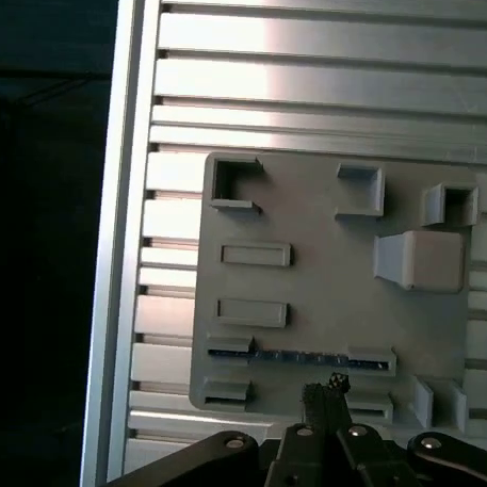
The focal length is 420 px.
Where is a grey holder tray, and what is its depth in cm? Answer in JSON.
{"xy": [331, 257], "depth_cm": 33.9}
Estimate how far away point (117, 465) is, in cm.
34.7
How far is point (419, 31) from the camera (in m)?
0.35
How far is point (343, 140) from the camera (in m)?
0.35
